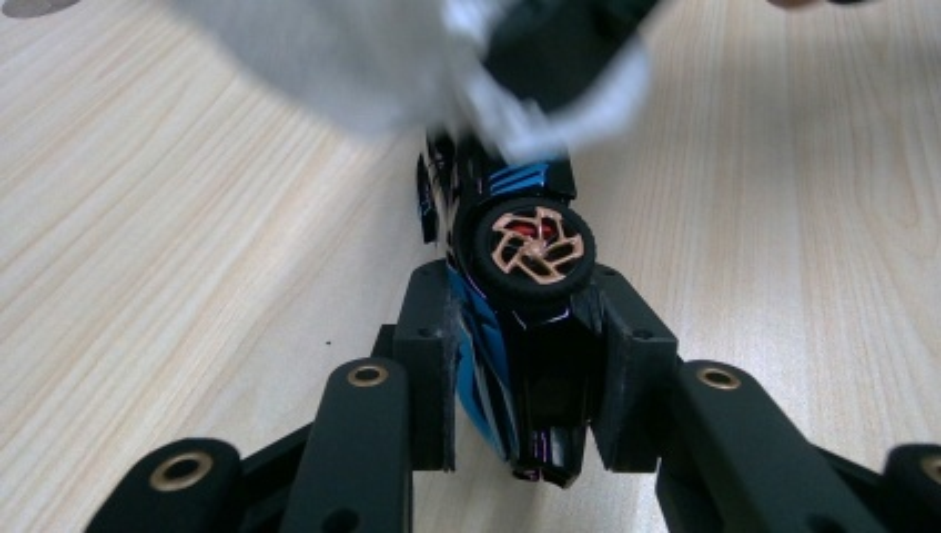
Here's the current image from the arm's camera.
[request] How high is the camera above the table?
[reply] roughly 13.6 centimetres
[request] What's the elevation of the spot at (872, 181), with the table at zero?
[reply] roughly 0.0 centimetres
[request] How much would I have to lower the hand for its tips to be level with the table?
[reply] roughly 3.9 centimetres
